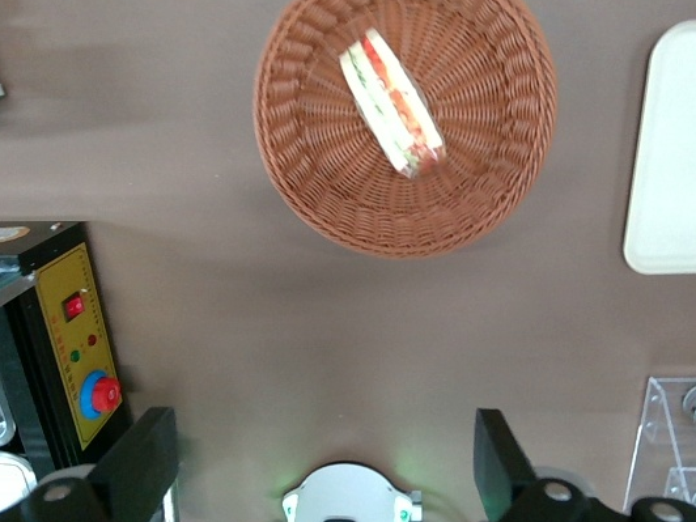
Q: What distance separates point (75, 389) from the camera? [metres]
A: Roughly 0.605 metres.
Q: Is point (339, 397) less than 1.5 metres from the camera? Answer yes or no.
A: Yes.
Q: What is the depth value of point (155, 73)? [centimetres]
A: Roughly 55.8 centimetres.
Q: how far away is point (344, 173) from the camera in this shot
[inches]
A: Roughly 22.3 inches.
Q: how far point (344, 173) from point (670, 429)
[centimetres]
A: Roughly 53.1 centimetres.
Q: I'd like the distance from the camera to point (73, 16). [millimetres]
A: Roughly 544 millimetres.
